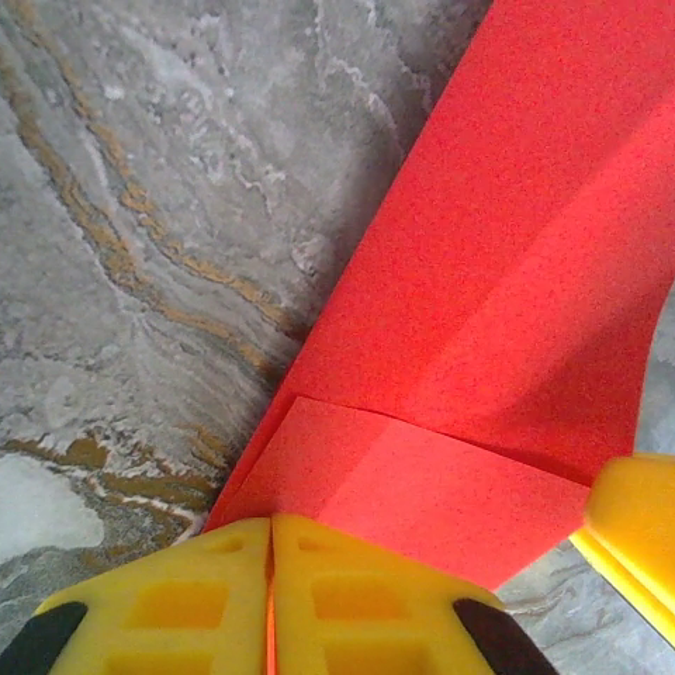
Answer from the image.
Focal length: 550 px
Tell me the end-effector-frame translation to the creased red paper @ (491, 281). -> 0.039 m to the right / 0.039 m up / 0.023 m forward.
